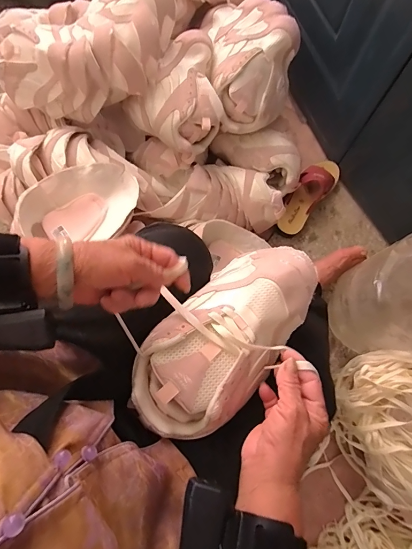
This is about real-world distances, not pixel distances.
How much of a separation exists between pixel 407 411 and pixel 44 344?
567 millimetres

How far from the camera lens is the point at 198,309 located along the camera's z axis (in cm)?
39.3

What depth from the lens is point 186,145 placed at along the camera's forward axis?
0.695 metres

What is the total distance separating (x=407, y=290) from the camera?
1.666 feet

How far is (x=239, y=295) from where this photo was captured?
0.397 meters

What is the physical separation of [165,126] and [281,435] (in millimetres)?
589

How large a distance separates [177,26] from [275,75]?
10.37 inches

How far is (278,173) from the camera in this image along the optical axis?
79.7 cm

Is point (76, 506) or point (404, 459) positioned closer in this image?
point (76, 506)

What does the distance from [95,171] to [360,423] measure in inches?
26.16

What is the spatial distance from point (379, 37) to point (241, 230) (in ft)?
1.354

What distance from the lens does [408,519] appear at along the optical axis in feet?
1.971

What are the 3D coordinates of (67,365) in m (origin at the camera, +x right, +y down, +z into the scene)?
(-0.140, 0.092, 0.344)

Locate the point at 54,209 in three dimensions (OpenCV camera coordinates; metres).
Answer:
(-0.287, -0.123, 0.647)

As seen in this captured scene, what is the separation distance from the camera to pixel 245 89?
2.150ft

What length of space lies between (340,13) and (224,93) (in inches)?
10.64

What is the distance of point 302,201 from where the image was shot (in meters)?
0.834

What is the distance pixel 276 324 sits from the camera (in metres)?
0.395

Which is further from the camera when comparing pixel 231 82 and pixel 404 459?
pixel 231 82

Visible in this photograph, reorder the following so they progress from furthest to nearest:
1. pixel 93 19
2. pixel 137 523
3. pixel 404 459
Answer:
pixel 93 19
pixel 404 459
pixel 137 523

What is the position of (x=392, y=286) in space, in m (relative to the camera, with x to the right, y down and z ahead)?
(0.295, 0.019, 0.538)

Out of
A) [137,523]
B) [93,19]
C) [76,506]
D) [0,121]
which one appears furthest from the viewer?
[0,121]
